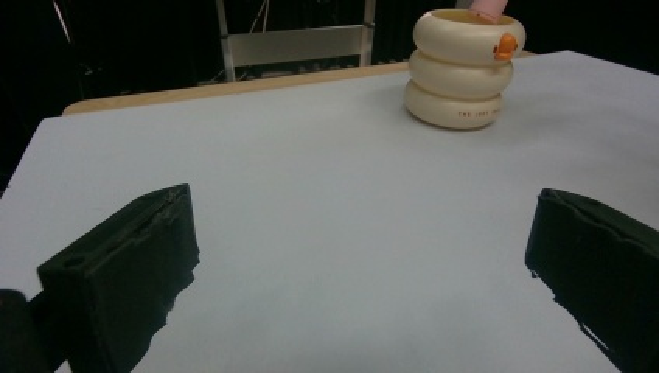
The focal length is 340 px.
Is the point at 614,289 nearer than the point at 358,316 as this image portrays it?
Yes

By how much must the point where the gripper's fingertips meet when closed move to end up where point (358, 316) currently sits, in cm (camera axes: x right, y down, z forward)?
(0.5, 6.0, 6.1)

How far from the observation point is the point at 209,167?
0.921 ft

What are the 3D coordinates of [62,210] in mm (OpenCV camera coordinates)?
(-186, 16, 233)

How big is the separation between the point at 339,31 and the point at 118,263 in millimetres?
1954

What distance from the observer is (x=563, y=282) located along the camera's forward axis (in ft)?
0.260

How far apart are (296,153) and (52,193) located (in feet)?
0.615

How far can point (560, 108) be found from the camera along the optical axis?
1.310 feet

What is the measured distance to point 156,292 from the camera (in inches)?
2.78

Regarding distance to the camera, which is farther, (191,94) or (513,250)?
(191,94)

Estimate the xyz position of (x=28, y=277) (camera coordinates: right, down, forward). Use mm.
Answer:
(-169, 51, 188)

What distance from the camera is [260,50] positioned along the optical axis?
5.705ft

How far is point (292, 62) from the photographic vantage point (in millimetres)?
1979

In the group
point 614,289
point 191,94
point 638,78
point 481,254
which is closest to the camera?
point 614,289

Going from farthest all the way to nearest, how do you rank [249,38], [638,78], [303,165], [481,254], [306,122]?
[249,38] > [638,78] > [306,122] > [303,165] > [481,254]

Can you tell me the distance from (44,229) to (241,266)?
13.7 centimetres

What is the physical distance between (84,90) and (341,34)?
4.048 ft

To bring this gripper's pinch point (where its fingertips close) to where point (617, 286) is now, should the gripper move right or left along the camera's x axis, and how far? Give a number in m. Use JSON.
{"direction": "right", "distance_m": 0.048}

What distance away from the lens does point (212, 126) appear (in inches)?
13.42

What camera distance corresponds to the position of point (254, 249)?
210 millimetres

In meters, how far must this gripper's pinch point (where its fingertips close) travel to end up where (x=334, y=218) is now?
0.122

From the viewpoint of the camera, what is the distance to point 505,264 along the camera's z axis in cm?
20.4

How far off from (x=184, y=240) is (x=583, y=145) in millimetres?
379

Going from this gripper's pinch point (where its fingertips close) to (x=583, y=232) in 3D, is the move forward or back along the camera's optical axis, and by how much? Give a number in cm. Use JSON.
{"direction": "back", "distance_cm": 4.1}

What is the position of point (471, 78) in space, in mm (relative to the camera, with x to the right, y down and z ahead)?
(131, -100, 309)

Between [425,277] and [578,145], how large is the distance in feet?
0.812

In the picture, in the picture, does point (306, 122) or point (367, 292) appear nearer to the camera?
point (367, 292)
